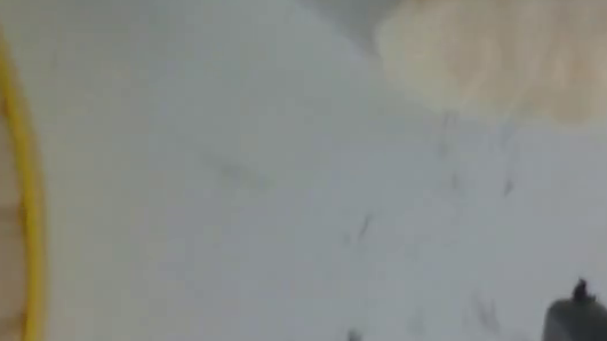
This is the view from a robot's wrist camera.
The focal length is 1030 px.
### How far does the surface at (254, 68) lie from the point of view of this shot?
185 millimetres

### please estimate depth for the surface at (144, 279)
184 millimetres

### I want to know how far the surface at (96, 89) is from the camera.
184 millimetres

### How far are the surface at (144, 279) and the surface at (380, 239) from each other?
42 millimetres

### Estimate the camera's range to the surface at (380, 239).
186 millimetres

